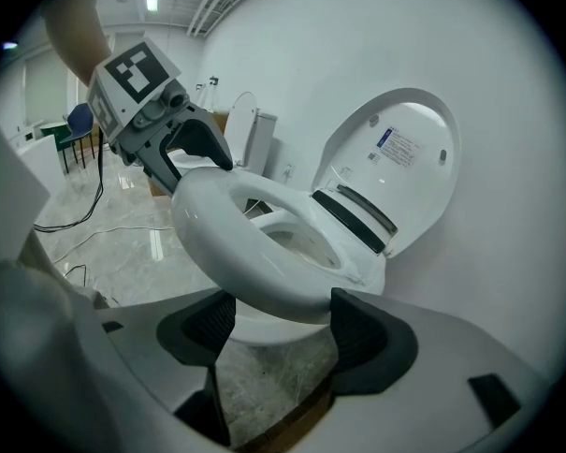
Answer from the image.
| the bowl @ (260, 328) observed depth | 215mm |
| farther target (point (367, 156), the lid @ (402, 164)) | point (367, 156) |
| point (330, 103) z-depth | 542mm |
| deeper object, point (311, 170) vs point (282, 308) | point (311, 170) |
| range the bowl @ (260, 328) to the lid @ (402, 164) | 585mm |
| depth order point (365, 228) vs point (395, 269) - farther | point (395, 269) |
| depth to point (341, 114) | 527mm |
